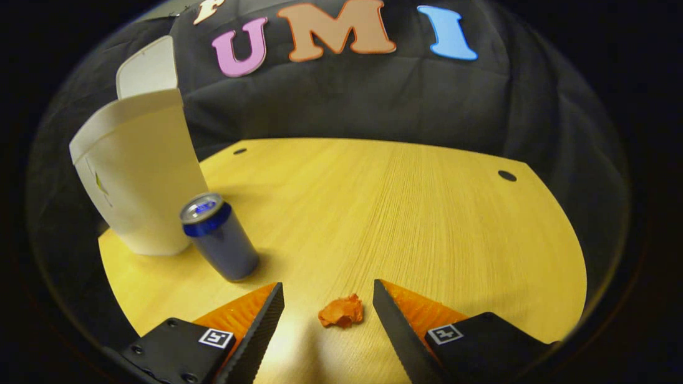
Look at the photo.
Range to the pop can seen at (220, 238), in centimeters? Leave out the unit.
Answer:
16.1
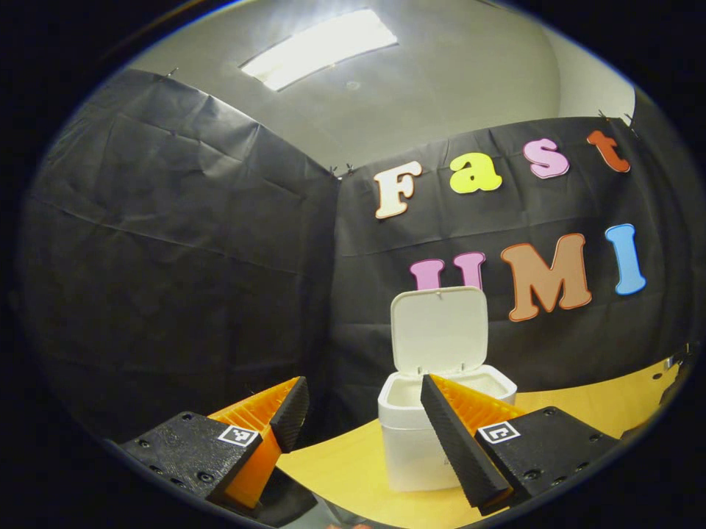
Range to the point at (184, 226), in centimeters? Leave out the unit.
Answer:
47.6
